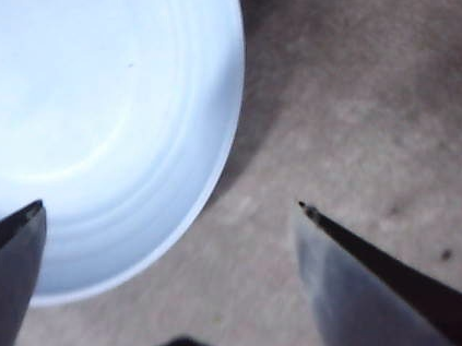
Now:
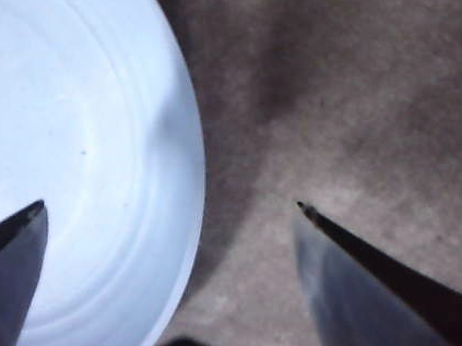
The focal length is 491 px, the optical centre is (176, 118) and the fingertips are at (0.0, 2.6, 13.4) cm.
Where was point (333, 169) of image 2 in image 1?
[352, 82]
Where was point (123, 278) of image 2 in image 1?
[158, 181]
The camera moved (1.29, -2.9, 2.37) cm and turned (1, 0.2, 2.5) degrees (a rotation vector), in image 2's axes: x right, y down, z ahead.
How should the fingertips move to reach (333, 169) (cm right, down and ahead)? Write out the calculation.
Match in image 1: (352, 82)
Lens distortion: small
Without the rotation = (352, 82) rotated by (-1, -0.2, -2.5) degrees = (348, 83)
Shift in y = 83 - 169 = -86 px
Pixels from centre = 83 - 118 = -35 px
Depth = (focal length * move down - pixels from centre * move ahead) / shift = (491 * (-2.9) - (-35) * 2.37) / (-86) = (-1423.9 - (-82.95)) / (-86) = -1340.95 / (-86) = 15.6 cm
Right of the camera = (x - centre x) * depth / focal length = (333 - 176) * 15.6 / 491 = 5.0 cm
Down from the camera = (y - centre y) * depth / focal length = (169 - 118) * 15.6 / 491 = 1.6 cm
Offset = (right, down, depth) - fingertips = (5.0, 1.6, 15.6) - (0.0, 2.6, 13.4) = (5.0, -1.0, 2.2) cm
Between the fingers? no
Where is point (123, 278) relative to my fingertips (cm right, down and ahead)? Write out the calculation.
Match in image 1: (158, 181)
Lens distortion: small
Without the rotation = (158, 181) rotated by (-1, -0.2, -2.5) degrees = (159, 191)
Shift in y = 191 - 278 = -87 px
Pixels from centre = 191 - 118 = 73 px
Depth = (focal length * move down - pixels from centre * move ahead) / shift = (491 * (-2.9) - 73 * 2.37) / (-87) = (-1423.9 - 173.01) / (-87) = -1596.91 / (-87) = 18.4 cm
Right of the camera = (x - centre x) * depth / focal length = (123 - 176) * 18.4 / 491 = -2.0 cm
Down from the camera = (y - centre y) * depth / focal length = (278 - 118) * 18.4 / 491 = 6.0 cm
Offset = (right, down, depth) - fingertips = (-2.0, 6.0, 18.4) - (0.0, 2.6, 13.4) = (-2.0, 3.4, 5.0) cm
Between the fingers? no
